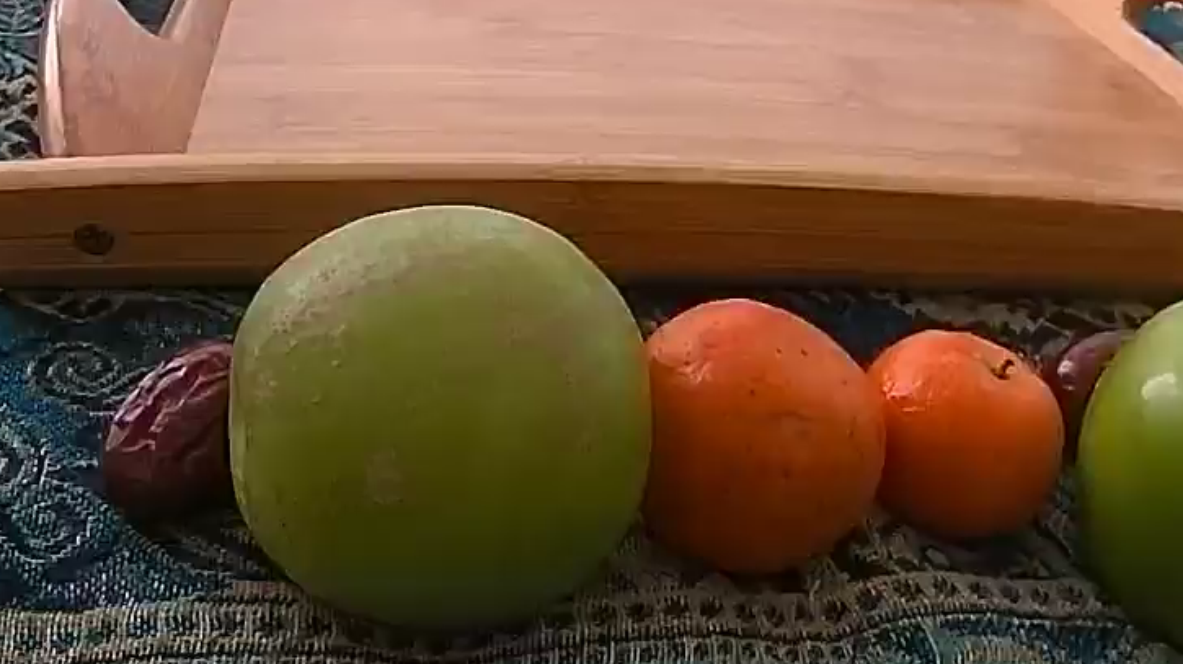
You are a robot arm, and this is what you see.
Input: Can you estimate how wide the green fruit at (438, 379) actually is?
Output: about 2.1 inches
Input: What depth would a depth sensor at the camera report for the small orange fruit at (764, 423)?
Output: about 6.4 inches
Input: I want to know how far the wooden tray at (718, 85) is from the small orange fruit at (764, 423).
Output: about 6.6 inches
